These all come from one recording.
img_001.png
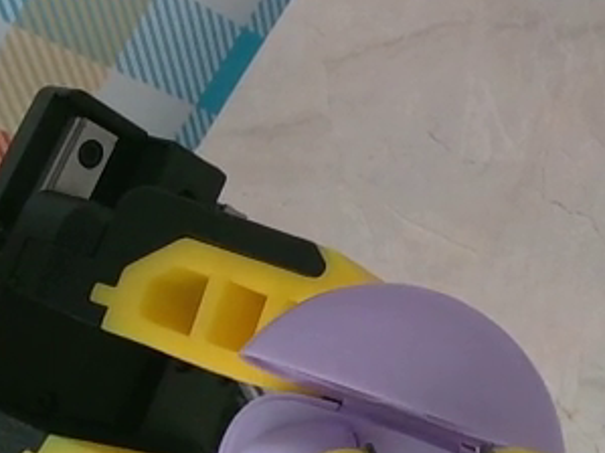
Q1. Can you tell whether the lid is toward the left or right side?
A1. right

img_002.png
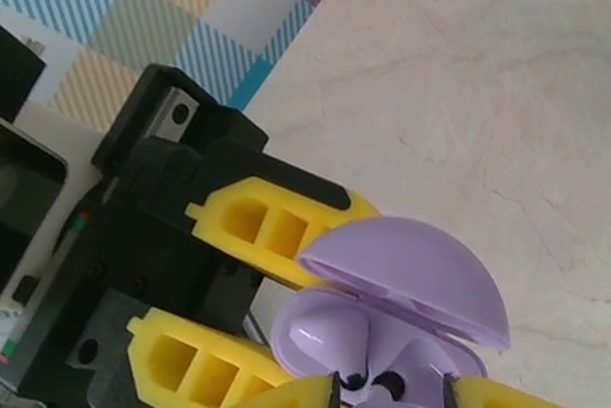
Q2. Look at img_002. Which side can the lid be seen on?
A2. right

